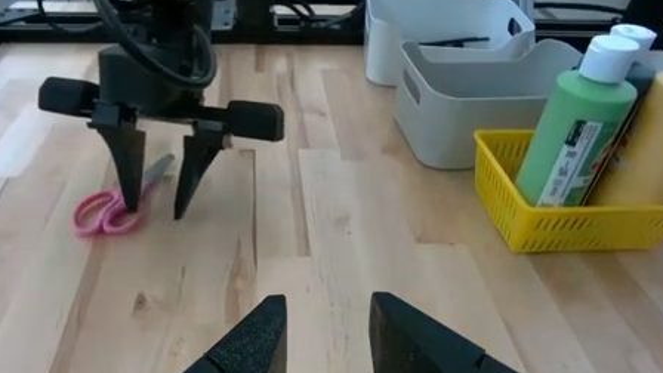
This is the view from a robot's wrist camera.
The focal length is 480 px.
**Question:** how far away is the scissors from the camera in this shot
In cm, please.
**Answer:** 40.7

**Question:** Jaw opening for the green bottle in cm?
**Answer:** 4.9

**Question:** Figure out the length of the green bottle. In cm, please.
**Answer:** 12.2

**Question:** The green bottle is how far from the camera in cm?
**Answer:** 30.9

